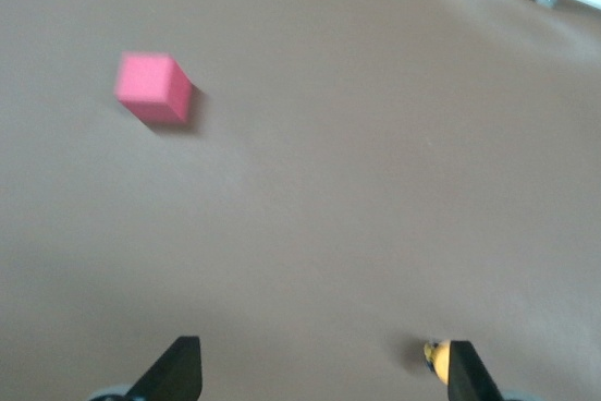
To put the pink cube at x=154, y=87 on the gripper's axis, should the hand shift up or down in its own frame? up
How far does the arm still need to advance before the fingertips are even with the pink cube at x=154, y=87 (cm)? 34.2
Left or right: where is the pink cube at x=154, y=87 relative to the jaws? left
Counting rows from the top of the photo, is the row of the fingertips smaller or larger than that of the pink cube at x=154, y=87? larger
